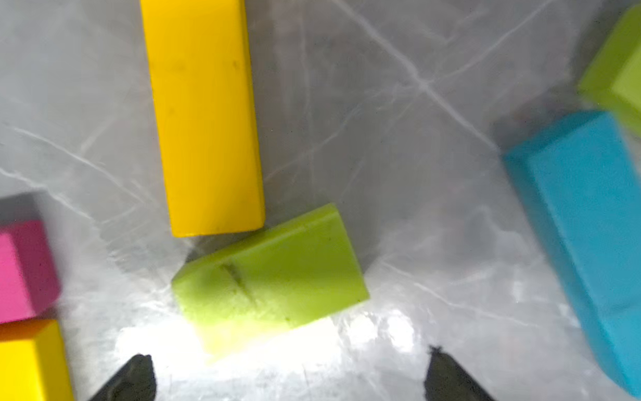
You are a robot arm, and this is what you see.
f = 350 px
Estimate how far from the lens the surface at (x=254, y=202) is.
4 in
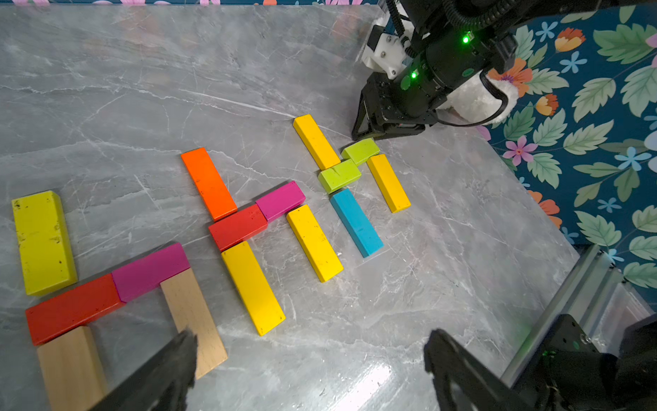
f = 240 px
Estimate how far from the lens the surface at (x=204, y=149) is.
11 in
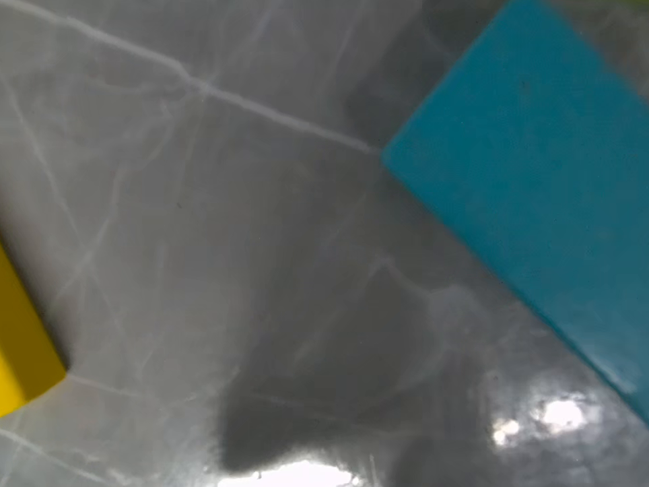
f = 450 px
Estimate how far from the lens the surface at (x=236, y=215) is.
4 in
